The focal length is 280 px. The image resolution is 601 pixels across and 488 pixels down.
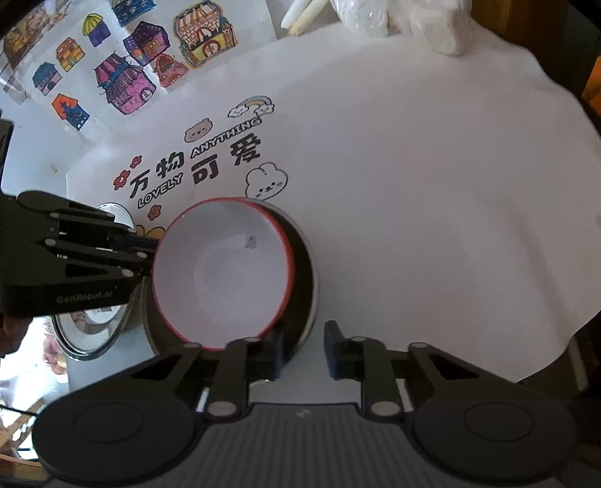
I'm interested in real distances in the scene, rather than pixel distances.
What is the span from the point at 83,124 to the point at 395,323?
0.51 metres

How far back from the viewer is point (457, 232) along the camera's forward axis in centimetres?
18.7

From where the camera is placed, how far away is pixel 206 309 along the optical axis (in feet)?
0.48

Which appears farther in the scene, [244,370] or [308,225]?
[308,225]

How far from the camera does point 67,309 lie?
0.318 feet

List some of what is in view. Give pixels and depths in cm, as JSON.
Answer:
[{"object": "dark steel bowl", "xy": [306, 277], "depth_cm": 12.2}]

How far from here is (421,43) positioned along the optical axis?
0.25 m

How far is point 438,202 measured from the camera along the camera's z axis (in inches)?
7.80

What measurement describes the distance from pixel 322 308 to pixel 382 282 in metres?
0.05

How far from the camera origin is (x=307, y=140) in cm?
24.5

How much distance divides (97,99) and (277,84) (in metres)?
0.29

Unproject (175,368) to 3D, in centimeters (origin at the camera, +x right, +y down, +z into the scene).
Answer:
(-3.7, 3.2, 7.0)

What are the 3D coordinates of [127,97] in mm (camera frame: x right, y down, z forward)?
(-275, -253, 312)

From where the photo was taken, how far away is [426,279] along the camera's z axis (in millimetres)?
183

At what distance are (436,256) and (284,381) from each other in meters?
0.14

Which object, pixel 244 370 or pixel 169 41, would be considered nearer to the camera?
pixel 244 370

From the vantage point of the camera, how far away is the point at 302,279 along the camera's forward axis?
122mm

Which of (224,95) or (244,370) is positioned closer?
(244,370)
